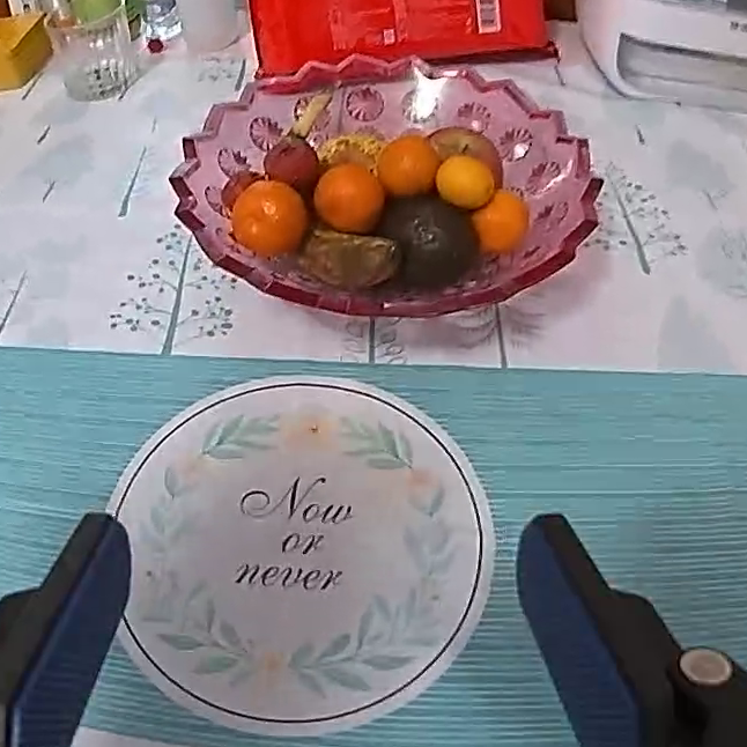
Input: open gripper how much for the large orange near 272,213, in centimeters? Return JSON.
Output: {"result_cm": 4.7}
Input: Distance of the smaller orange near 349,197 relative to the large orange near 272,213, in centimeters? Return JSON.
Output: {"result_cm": 4.8}
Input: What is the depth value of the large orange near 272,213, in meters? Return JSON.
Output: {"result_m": 0.414}
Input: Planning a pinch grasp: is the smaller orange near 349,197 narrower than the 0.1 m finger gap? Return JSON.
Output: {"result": true}
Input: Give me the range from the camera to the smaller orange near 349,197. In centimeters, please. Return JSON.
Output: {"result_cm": 42.2}
